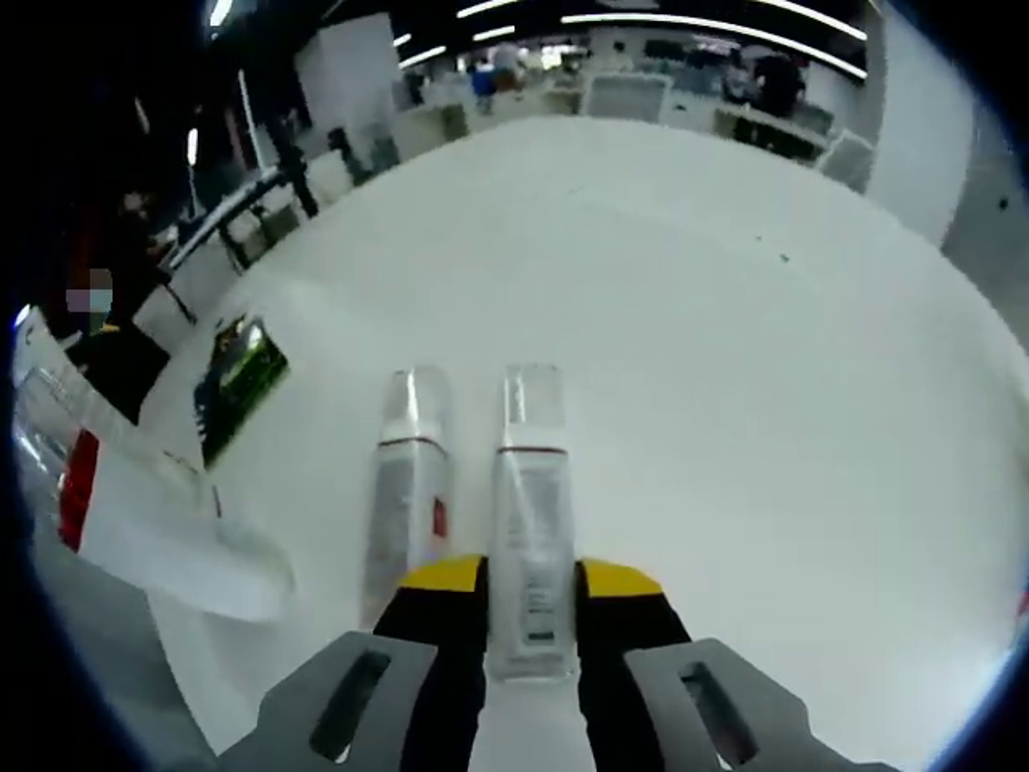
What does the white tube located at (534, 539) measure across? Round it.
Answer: roughly 1 inch
